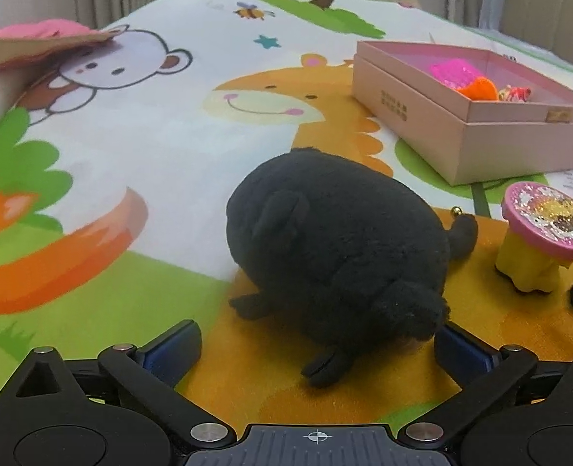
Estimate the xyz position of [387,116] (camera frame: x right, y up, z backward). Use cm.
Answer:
(9.2, 10.9, -31.8)

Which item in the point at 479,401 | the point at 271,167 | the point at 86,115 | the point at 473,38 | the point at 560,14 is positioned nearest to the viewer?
the point at 479,401

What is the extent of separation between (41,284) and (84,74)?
1.131 ft

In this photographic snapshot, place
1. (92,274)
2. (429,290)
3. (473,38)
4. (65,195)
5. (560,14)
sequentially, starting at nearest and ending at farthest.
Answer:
(429,290)
(92,274)
(65,195)
(473,38)
(560,14)

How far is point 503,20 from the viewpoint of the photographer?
1.226 metres

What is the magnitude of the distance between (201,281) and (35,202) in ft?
0.590

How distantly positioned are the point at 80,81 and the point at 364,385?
1.501ft

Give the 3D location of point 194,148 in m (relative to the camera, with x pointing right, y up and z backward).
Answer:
(-0.078, 0.071, -0.294)

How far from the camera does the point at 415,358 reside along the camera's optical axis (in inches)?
5.31

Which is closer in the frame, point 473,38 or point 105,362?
point 105,362

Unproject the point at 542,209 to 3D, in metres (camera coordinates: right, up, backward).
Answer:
(0.122, 0.012, -0.144)

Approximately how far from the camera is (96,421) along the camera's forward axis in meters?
0.059

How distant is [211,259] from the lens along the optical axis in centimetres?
19.0

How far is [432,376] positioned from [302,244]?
0.077 meters

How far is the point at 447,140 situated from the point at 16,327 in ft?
0.966

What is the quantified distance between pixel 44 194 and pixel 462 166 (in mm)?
324

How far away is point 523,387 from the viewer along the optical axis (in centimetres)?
7.4

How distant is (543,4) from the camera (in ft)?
3.180

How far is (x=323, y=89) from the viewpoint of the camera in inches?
16.11

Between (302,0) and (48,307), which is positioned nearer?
(48,307)

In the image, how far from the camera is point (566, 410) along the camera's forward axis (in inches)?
2.06

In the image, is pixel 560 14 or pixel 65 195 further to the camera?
pixel 560 14

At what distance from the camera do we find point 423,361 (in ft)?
0.438
